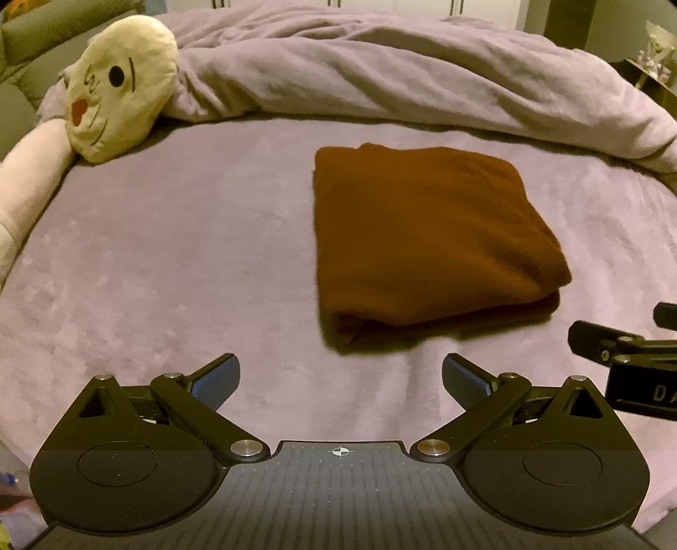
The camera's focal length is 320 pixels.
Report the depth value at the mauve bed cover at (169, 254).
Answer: 329 mm
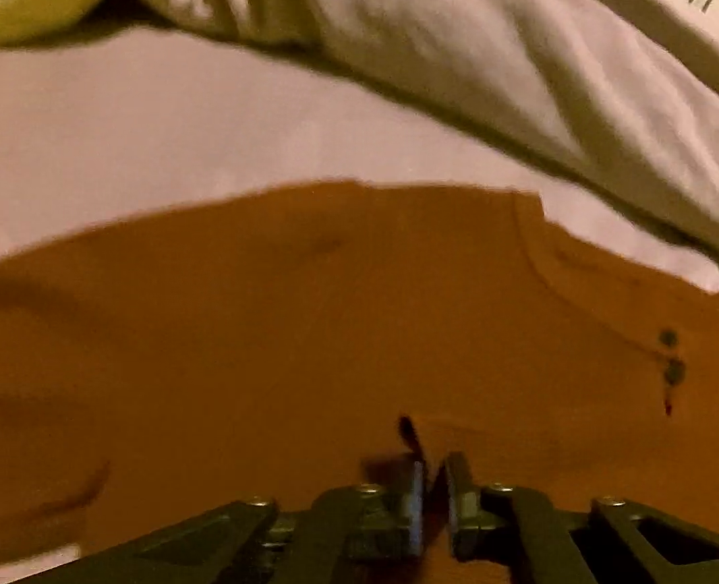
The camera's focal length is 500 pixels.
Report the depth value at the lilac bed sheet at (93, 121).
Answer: 284 mm
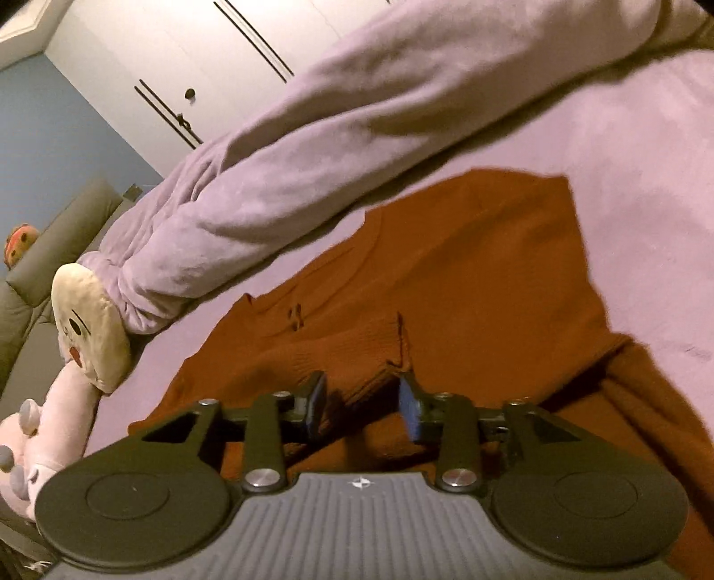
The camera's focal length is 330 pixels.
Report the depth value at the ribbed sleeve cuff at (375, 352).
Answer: 165 mm
